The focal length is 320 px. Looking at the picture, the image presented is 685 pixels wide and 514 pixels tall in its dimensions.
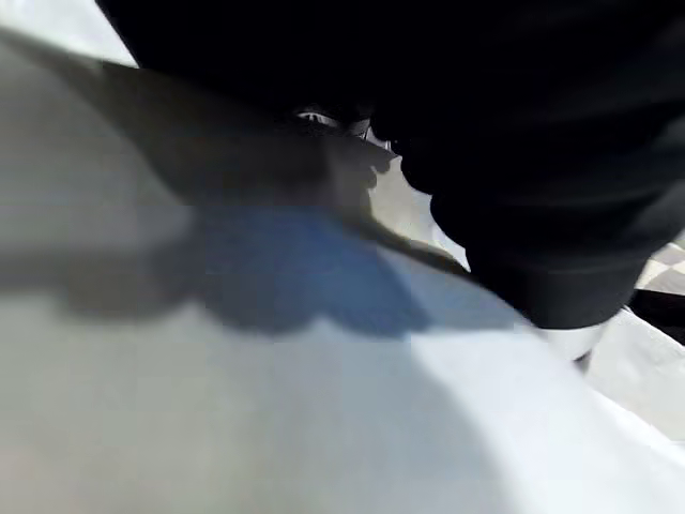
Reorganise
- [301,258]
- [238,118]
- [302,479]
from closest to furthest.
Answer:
[302,479], [301,258], [238,118]

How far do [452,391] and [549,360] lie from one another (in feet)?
0.10

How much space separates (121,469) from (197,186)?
0.05 metres

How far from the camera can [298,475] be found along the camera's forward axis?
0.04 m

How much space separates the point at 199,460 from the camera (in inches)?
1.49

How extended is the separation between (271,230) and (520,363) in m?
0.06

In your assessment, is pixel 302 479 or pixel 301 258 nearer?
pixel 302 479

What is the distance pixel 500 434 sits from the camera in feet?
0.17

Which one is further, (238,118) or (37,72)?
(238,118)

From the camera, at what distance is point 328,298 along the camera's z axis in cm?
5.7

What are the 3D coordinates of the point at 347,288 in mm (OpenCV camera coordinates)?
(-1, 4, 59)

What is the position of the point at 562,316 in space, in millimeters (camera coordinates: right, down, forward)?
(47, 11, 73)

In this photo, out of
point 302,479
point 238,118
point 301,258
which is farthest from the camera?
point 238,118

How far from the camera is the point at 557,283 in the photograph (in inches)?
2.63

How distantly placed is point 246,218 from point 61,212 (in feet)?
0.09

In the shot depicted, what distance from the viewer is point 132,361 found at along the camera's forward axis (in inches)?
1.60

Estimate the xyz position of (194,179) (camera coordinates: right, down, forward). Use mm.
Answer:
(-31, -17, 63)

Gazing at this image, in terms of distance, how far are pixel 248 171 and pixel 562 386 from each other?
0.262 feet

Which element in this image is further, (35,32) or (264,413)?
(35,32)

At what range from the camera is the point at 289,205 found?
2.78 inches

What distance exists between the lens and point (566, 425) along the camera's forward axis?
5.8cm

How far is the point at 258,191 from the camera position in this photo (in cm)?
7.0
